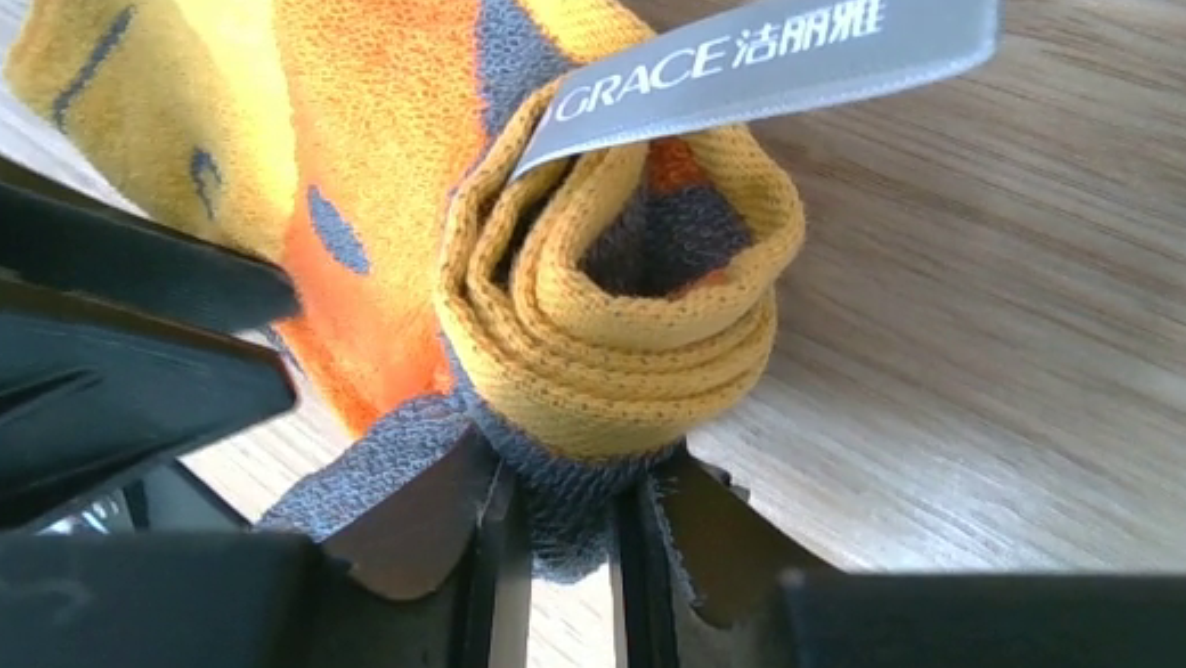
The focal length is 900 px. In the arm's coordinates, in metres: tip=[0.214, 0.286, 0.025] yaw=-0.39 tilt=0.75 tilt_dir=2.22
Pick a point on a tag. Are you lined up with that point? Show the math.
Tag: pixel (769, 49)
Going straight down, the gripper lands at: (625, 367)
Error right in the image ≈ 0.041 m
Error up in the image ≈ 0.070 m
Image right, in the arm's axes = (cos(yaw), sin(yaw)) = (cos(-0.39), sin(-0.39)) = (0.925, -0.380)
Image up, in the arm's axes = (-sin(yaw), cos(yaw)) = (0.380, 0.925)
Move = error right · image right + error up · image up = 0.041 · (0.925, -0.380) + 0.070 · (0.380, 0.925) = (0.065, 0.049) m
Goal = tip + move = (0.214, 0.286) + (0.065, 0.049) = (0.279, 0.335) m
Distance to move = √(0.065² + 0.049²) = 0.081 m
Lined up (within 0.02 m)? 0.081 ≥ 0.02, so no
